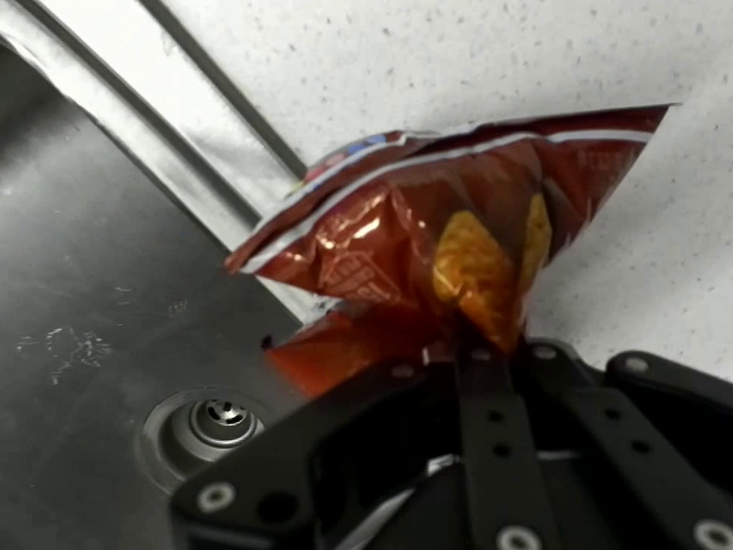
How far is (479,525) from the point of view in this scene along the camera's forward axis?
7.2cm

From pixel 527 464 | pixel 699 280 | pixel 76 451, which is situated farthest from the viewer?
pixel 76 451

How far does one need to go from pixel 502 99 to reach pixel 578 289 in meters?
0.097

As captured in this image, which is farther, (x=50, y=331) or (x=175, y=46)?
(x=50, y=331)

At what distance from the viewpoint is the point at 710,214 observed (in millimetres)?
250

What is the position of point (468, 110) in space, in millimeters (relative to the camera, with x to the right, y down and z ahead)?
(42, -67, 226)

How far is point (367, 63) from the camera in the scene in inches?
8.54

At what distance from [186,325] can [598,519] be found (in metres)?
0.358

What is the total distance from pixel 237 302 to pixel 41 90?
174 mm

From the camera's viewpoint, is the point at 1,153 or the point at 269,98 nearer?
the point at 269,98

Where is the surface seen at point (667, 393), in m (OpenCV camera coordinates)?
(0.059, 0.023, 0.108)

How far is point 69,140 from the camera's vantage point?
13.49 inches

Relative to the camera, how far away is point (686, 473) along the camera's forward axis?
0.080 m

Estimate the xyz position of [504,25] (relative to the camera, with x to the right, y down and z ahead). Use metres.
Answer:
(0.054, -0.097, 0.214)

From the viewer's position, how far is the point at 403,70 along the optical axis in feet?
0.717

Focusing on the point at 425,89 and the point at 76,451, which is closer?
the point at 425,89

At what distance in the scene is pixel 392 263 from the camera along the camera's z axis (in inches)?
5.31

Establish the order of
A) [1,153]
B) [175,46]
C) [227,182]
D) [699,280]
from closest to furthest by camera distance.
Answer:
[175,46] → [227,182] → [699,280] → [1,153]

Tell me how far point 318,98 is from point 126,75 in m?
0.072

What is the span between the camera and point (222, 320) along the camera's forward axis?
0.401 m

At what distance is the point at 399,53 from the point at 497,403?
0.160 m

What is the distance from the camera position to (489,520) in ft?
0.239
